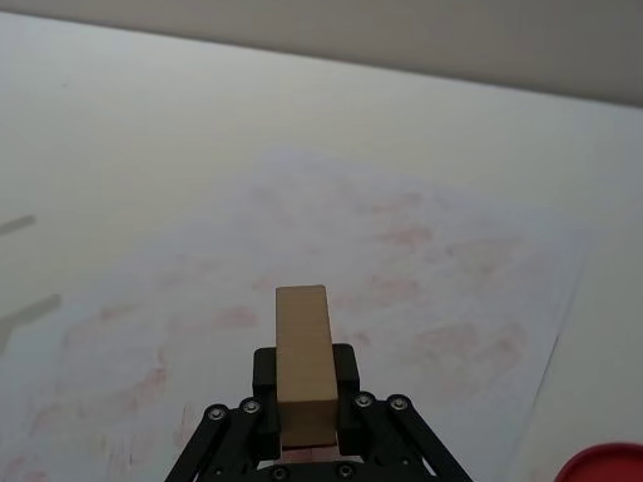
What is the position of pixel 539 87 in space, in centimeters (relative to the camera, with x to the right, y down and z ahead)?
(17.1, -12.1, 39.6)

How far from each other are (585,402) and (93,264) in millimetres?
238

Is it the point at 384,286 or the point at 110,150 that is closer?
the point at 384,286

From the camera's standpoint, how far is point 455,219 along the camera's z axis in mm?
280

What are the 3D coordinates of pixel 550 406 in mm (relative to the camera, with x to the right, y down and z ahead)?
(87, 63, 193)

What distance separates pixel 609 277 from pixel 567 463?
4.33 inches

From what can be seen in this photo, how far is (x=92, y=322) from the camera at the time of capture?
9.01 inches

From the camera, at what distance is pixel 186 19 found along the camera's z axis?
510 mm

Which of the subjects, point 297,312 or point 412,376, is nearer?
point 297,312

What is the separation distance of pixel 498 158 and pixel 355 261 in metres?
0.134

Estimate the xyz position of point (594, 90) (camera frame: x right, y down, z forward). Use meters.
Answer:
(0.204, -0.113, 0.380)

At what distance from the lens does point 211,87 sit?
16.75 inches

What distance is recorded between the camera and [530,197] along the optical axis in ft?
0.960

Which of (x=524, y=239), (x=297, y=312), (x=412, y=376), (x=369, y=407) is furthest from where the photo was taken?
(x=524, y=239)

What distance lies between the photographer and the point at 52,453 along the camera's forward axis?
0.180 metres

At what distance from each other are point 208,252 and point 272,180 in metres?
0.073

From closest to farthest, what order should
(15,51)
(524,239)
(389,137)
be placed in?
(524,239) < (389,137) < (15,51)

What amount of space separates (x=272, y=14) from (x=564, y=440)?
0.423 meters

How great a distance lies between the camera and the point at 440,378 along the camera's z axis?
0.667 feet

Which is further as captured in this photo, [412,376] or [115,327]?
[115,327]

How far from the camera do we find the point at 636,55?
0.355 meters

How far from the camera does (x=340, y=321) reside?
0.227 meters

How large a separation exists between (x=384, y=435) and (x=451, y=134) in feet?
0.853
